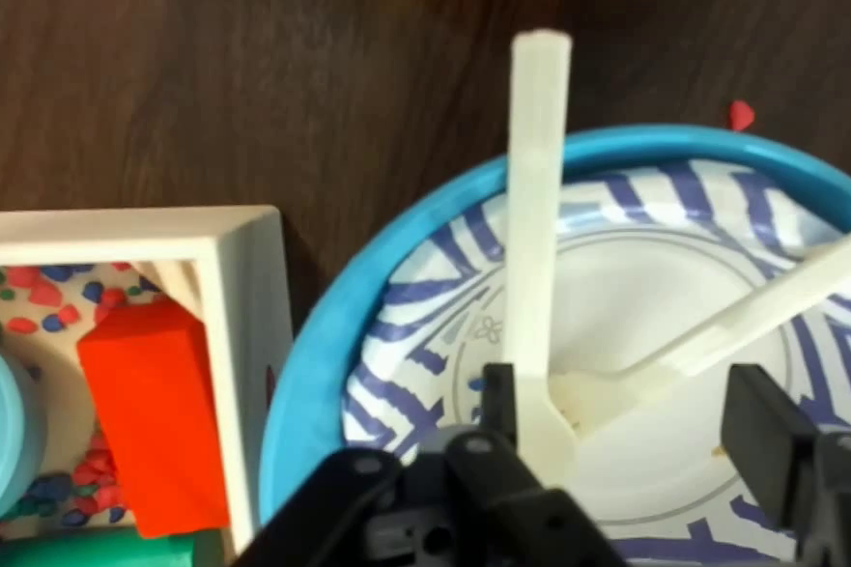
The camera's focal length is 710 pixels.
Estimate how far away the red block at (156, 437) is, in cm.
19.6
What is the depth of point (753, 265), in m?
0.177
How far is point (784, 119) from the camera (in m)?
0.211
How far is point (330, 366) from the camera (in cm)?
16.1
